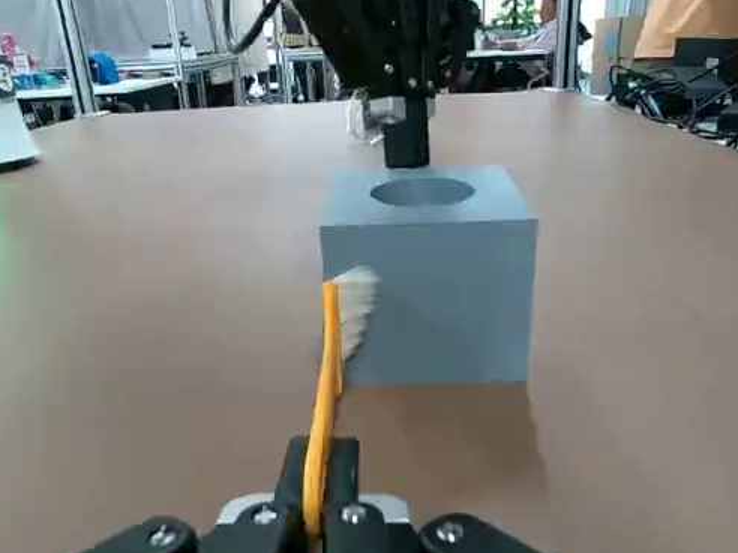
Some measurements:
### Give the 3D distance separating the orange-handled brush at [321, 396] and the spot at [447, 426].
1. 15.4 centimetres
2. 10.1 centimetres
2

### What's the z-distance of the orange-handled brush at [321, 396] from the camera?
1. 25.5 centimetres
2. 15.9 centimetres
2

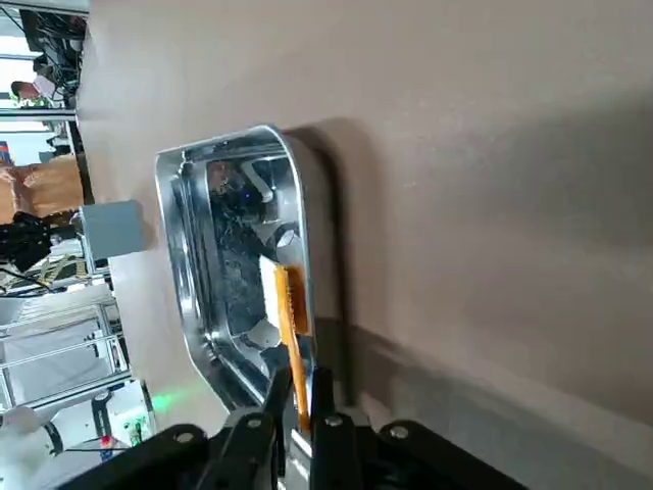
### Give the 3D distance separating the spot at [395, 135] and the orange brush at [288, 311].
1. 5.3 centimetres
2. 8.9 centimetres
2

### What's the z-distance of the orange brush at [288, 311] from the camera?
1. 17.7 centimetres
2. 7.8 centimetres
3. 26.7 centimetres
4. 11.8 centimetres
1

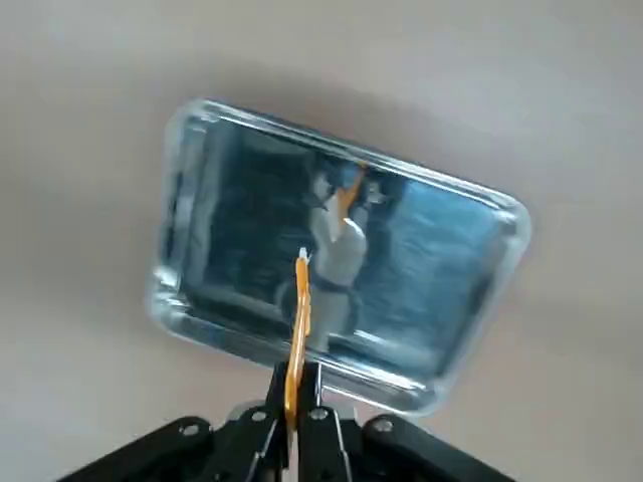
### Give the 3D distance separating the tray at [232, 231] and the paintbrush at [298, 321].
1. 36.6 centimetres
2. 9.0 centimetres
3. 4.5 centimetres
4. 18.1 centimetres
4

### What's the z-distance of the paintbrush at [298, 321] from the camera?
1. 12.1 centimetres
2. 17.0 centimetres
2

